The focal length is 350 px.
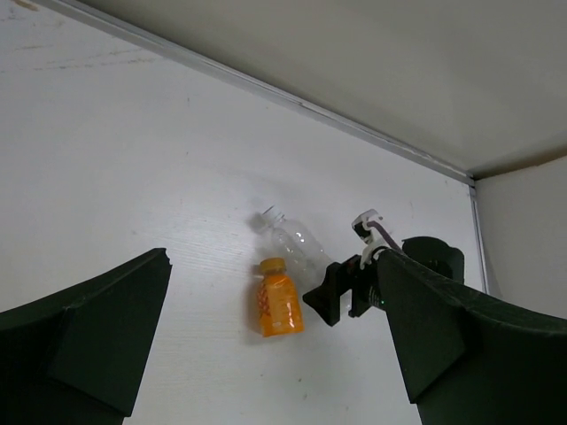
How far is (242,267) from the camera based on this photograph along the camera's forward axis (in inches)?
21.28

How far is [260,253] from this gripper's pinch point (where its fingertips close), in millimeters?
418

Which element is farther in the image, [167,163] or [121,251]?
[167,163]

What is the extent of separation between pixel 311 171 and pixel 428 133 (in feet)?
1.161

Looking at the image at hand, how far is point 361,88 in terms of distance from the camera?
2.244 ft

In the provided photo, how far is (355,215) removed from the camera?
702 millimetres

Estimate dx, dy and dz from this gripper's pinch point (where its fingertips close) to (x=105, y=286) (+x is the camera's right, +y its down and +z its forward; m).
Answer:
(-0.047, 0.004, -0.049)

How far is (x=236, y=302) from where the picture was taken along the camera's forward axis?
0.522 meters

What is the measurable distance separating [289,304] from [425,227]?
18.29 inches

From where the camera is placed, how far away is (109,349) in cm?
10.0

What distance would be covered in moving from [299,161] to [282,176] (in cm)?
5.4

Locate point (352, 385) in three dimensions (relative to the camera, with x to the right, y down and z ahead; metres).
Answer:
(0.115, 0.292, 0.599)

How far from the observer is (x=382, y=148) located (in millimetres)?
803

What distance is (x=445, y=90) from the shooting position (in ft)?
2.242

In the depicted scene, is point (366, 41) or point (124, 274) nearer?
point (124, 274)

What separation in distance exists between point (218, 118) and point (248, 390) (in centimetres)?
43.0

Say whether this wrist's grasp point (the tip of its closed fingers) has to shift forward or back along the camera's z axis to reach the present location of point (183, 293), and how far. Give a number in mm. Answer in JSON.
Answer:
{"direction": "forward", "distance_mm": 333}

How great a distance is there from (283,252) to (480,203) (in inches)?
29.46

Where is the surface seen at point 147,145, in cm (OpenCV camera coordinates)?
(-20.3, -10.5, 50.5)

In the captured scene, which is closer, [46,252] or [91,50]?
[46,252]

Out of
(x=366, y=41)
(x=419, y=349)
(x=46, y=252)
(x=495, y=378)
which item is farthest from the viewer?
(x=366, y=41)

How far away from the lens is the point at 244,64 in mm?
630

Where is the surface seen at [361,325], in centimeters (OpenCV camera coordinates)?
(14.1, 20.1, 64.3)

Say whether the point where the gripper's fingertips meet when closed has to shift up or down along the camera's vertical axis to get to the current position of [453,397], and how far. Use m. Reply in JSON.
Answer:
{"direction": "down", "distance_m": 0.028}

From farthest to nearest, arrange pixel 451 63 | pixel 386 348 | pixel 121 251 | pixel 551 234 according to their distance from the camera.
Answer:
pixel 551 234 > pixel 386 348 > pixel 451 63 > pixel 121 251

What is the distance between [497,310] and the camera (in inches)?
3.14

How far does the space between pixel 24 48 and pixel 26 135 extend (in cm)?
12.1
